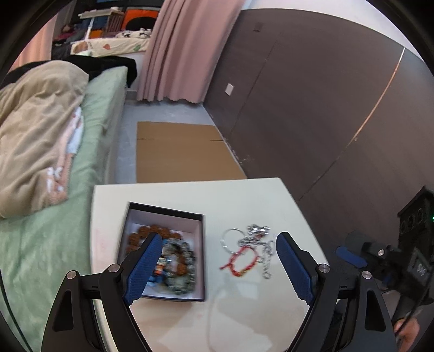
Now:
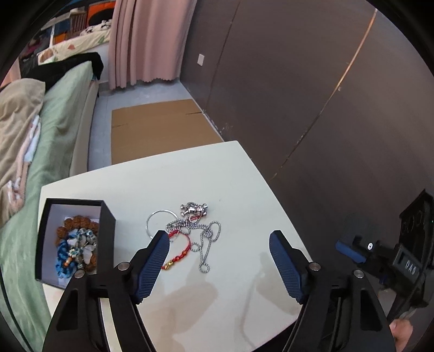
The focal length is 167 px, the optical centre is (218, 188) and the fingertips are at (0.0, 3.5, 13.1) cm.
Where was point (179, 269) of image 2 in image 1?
[250, 275]
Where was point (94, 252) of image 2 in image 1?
[183, 261]
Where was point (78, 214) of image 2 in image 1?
[155, 223]
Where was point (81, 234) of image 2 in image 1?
[171, 244]
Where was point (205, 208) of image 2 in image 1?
[266, 229]
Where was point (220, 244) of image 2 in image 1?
[276, 257]
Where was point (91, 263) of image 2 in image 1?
[180, 271]
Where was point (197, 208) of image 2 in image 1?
[260, 229]
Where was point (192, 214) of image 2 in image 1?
[257, 233]
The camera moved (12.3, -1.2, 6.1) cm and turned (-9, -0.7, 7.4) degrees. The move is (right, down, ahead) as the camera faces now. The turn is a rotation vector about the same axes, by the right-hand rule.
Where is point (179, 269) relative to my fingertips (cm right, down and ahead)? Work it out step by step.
In image 1: (250, 275)
Lens distortion: too large to triangulate
Depth by eye ≈ 20.2 cm
Right of the camera ≈ -5.1 cm
Down from the camera ≈ 10.9 cm
Offset = (right, down, depth) - fingertips = (-5.1, 10.9, 20.2) - (0.0, 3.5, 13.1) = (-5.1, 7.4, 7.1) cm
If I closed now, would that point be between the fingertips? no
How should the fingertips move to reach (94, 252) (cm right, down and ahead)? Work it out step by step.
In image 1: (183, 261)
Lens distortion: too large to triangulate
Depth by eye ≈ 16.3 cm
Right of the camera ≈ -16.3 cm
Down from the camera ≈ 8.5 cm
Offset = (right, down, depth) - fingertips = (-16.3, 8.5, 16.3) - (0.0, 3.5, 13.1) = (-16.3, 5.0, 3.2) cm
If I closed now, would that point be between the fingertips? no
